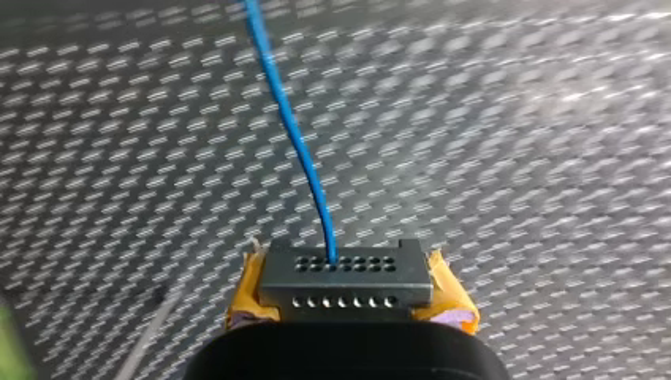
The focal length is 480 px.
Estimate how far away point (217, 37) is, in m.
0.275
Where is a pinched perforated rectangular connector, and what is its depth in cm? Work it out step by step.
Pixel: (369, 288)
Opposite edges: (261, 280), (429, 280)
Apparent size = 429 − 261 = 168 px
True size ≈ 4.3 cm
Depth = focal length × true size ÷ apparent size = 480 × 4.3 ÷ 168 = 12.3 cm
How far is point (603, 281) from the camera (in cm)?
32.5
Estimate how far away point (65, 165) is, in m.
0.326
